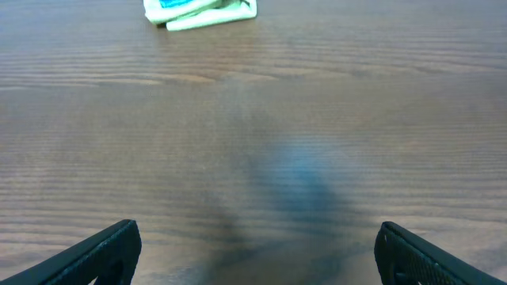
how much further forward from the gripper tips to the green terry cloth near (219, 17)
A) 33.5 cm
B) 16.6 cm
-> A
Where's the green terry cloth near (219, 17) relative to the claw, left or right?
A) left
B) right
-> A
